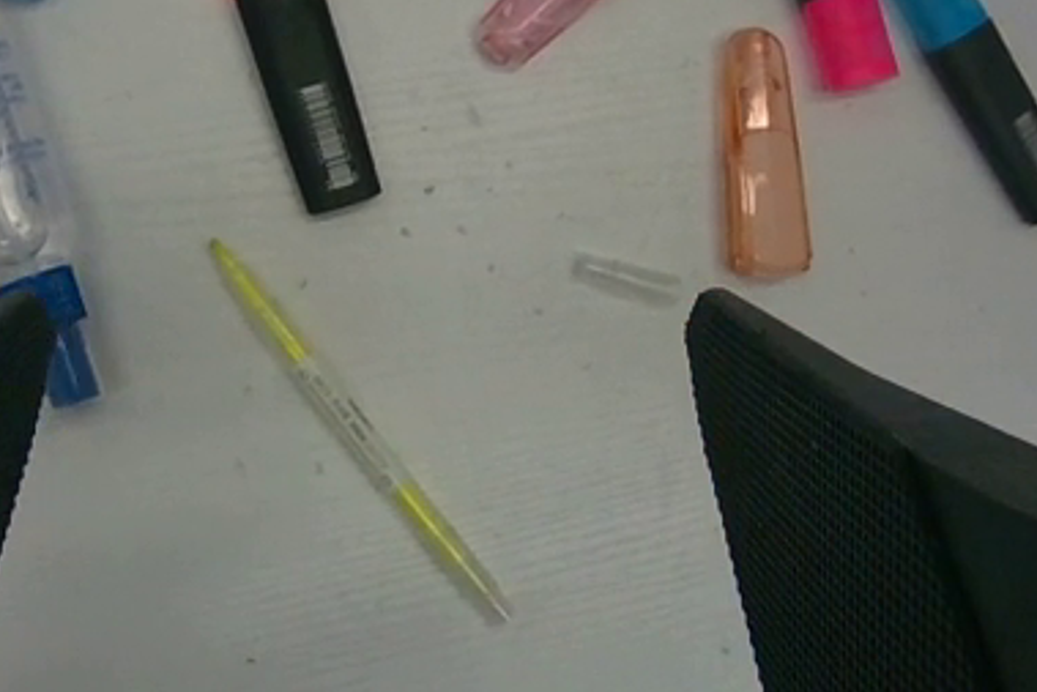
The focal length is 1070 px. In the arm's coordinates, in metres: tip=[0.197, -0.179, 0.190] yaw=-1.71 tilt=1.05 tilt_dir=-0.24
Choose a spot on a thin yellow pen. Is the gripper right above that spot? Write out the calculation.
Thin yellow pen: at (357, 430)
Where the gripper would land: (274, 397)
Error right in the image ≈ 0.025 m
Error up in the image ≈ -0.010 m
Image right, in the arm's axes = (cos(yaw), sin(yaw)) = (cos(-1.71), sin(-1.71)) = (-0.139, -0.990)
Image up, in the arm's axes = (-sin(yaw), cos(yaw)) = (0.990, -0.139)
Move = error right · image right + error up · image up = 0.025 · (-0.139, -0.990) + (-0.010) · (0.990, -0.139) = (-0.013, -0.023) m
Goal = tip + move = (0.197, -0.179) + (-0.013, -0.023) = (0.184, -0.202) m
Distance to move = √((-0.013)² + (-0.023)²) = 0.026 m
Lined up (within 0.02 m)? 0.026 ≥ 0.02, so no
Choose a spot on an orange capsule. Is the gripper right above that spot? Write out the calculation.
Orange capsule: at (762, 149)
Where the gripper would land: (274, 397)
Error right in the image ≈ 0.157 m
Error up in the image ≈ 0.082 m
Image right, in the arm's axes = (cos(yaw), sin(yaw)) = (cos(-1.71), sin(-1.71)) = (-0.139, -0.990)
Image up, in the arm's axes = (-sin(yaw), cos(yaw)) = (0.990, -0.139)
Move = error right · image right + error up · image up = 0.157 · (-0.139, -0.990) + 0.082 · (0.990, -0.139) = (0.059, -0.167) m
Goal = tip + move = (0.197, -0.179) + (0.059, -0.167) = (0.256, -0.346) m
Distance to move = √(0.059² + (-0.167)²) = 0.177 m
Lined up (within 0.02 m)? 0.177 ≥ 0.02, so no
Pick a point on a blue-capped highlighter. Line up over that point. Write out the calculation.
Blue-capped highlighter: at (980, 80)
Where the gripper would land: (274, 397)
Error right in the image ≈ 0.240 m
Error up in the image ≈ 0.109 m
Image right, in the arm's axes = (cos(yaw), sin(yaw)) = (cos(-1.71), sin(-1.71)) = (-0.139, -0.990)
Image up, in the arm's axes = (-sin(yaw), cos(yaw)) = (0.990, -0.139)
Move = error right · image right + error up · image up = 0.240 · (-0.139, -0.990) + 0.109 · (0.990, -0.139) = (0.075, -0.253) m
Goal = tip + move = (0.197, -0.179) + (0.075, -0.253) = (0.272, -0.432) m
Distance to move = √(0.075² + (-0.253)²) = 0.264 m
Lined up before the move (within 0.02 m)? 0.264 ≥ 0.02, so no
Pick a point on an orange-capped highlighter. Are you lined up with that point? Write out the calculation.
Orange-capped highlighter: at (294, 45)
Where the gripper would land: (274, 397)
Error right in the image ≈ 0.001 m
Error up in the image ≈ 0.105 m
Image right, in the arm's axes = (cos(yaw), sin(yaw)) = (cos(-1.71), sin(-1.71)) = (-0.139, -0.990)
Image up, in the arm's axes = (-sin(yaw), cos(yaw)) = (0.990, -0.139)
Move = error right · image right + error up · image up = 0.001 · (-0.139, -0.990) + 0.105 · (0.990, -0.139) = (0.104, -0.016) m
Goal = tip + move = (0.197, -0.179) + (0.104, -0.016) = (0.301, -0.195) m
Distance to move = √(0.104² + (-0.016)²) = 0.105 m
Lined up (within 0.02 m)? 0.105 ≥ 0.02, so no
